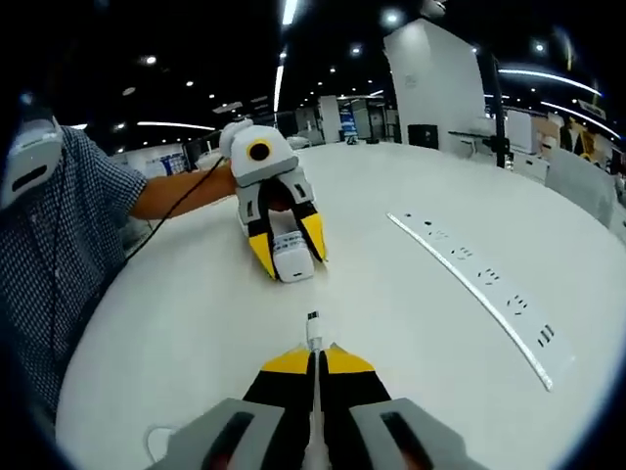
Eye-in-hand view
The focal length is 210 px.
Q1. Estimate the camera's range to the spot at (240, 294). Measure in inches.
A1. Approximately 7.8 in.

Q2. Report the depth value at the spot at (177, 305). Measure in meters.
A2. Approximately 0.195 m.

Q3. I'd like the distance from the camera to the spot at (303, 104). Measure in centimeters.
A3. Approximately 534.2 cm.

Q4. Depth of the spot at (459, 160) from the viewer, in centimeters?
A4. Approximately 58.8 cm.

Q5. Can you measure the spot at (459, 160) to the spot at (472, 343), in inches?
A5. Approximately 29.9 in.

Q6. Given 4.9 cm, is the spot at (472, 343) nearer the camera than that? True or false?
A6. False.

